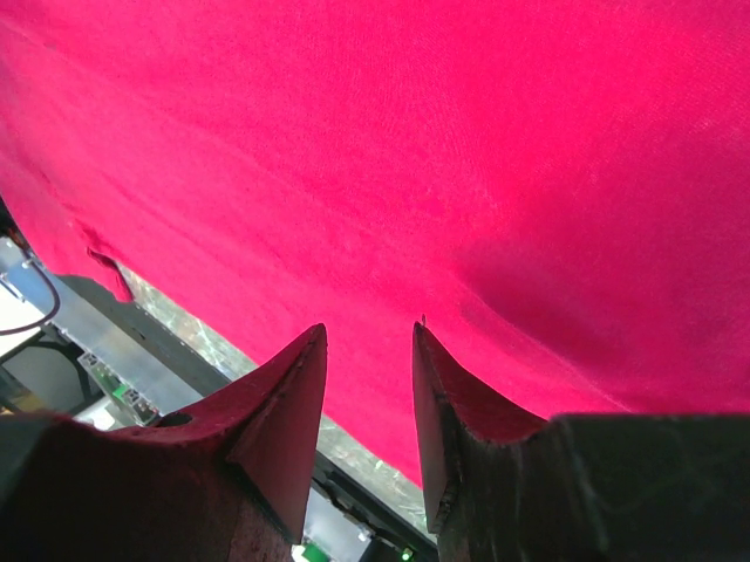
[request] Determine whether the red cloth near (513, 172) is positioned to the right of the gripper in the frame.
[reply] yes
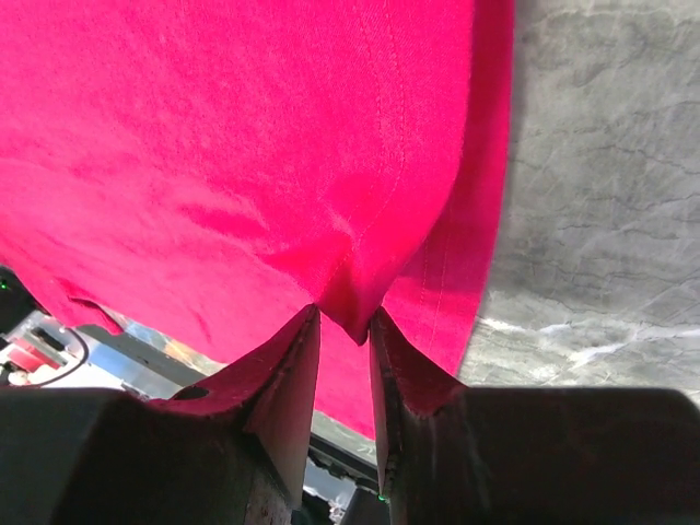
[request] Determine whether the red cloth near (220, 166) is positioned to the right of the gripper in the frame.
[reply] no
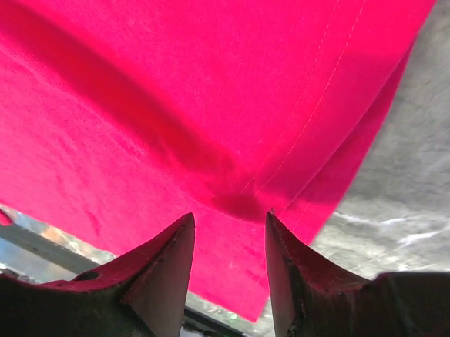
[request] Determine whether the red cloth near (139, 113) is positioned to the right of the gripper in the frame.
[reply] no
